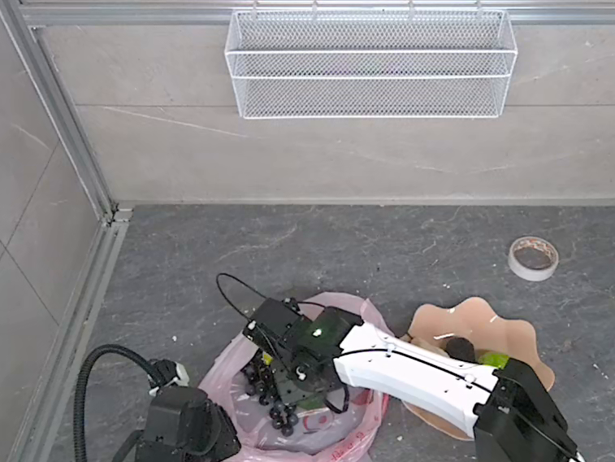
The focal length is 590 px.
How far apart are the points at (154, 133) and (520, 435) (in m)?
0.88
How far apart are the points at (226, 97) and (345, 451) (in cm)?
56.4
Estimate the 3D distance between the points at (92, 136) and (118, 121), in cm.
7.4
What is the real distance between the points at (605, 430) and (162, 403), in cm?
67.2
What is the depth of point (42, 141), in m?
1.03
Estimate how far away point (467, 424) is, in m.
0.59
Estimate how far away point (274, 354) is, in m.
0.76
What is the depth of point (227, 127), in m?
1.12
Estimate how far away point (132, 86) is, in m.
1.05
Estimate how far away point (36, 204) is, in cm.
101.3
